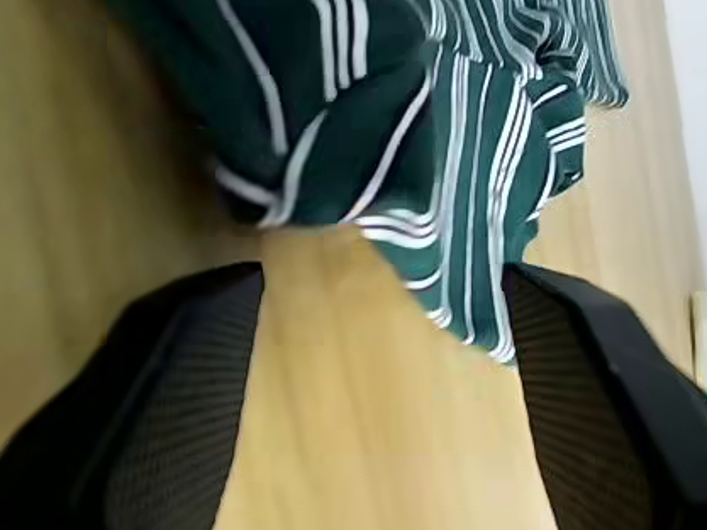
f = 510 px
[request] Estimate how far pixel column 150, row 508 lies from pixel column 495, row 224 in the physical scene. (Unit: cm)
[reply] around 16.1 centimeters
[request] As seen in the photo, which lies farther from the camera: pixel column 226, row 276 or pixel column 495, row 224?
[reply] pixel column 495, row 224
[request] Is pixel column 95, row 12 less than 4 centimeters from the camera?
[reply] no
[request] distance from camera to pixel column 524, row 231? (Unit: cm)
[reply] around 21.9 centimeters
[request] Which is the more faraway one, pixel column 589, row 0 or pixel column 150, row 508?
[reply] pixel column 589, row 0
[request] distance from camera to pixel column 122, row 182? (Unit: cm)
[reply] around 8.9 centimeters
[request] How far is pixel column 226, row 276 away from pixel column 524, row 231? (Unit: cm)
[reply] around 16.4 centimeters
